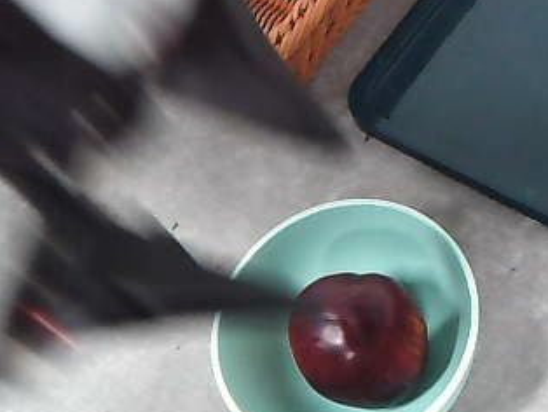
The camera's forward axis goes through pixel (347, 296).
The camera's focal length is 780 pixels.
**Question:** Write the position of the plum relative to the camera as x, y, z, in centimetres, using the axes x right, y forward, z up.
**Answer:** (0.5, 32.3, -1.7)

